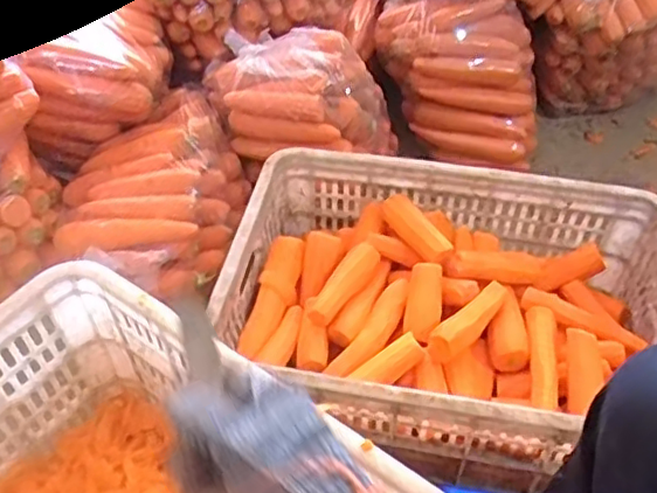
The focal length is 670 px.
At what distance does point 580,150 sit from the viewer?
58.60 inches

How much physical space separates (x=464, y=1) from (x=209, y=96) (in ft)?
1.71

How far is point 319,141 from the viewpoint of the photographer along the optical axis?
3.547ft

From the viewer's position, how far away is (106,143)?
3.768 ft

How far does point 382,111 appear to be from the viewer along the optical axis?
1212 millimetres

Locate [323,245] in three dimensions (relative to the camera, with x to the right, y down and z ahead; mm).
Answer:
(-7, -1, 916)

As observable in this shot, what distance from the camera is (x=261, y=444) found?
12.78 inches

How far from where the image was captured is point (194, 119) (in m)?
1.06

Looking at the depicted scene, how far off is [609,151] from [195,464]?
55.17 inches

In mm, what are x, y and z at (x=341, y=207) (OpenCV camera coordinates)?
(20, -58, 1001)

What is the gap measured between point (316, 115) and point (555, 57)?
0.67 m

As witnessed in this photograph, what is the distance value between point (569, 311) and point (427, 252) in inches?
7.87

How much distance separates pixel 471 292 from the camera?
0.87 metres

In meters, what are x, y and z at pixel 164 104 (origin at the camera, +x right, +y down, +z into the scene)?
(-0.276, -0.238, 1.133)

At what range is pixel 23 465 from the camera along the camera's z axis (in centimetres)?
82.6

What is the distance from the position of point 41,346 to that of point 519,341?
566mm

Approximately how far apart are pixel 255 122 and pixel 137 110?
0.688 ft

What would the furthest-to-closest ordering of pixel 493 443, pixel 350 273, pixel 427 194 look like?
pixel 427 194, pixel 350 273, pixel 493 443

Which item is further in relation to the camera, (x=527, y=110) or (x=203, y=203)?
(x=527, y=110)

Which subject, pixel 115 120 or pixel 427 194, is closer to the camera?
pixel 427 194

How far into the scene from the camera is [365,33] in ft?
4.30

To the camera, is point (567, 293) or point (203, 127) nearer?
point (567, 293)

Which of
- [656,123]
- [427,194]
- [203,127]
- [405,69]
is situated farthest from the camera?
[656,123]
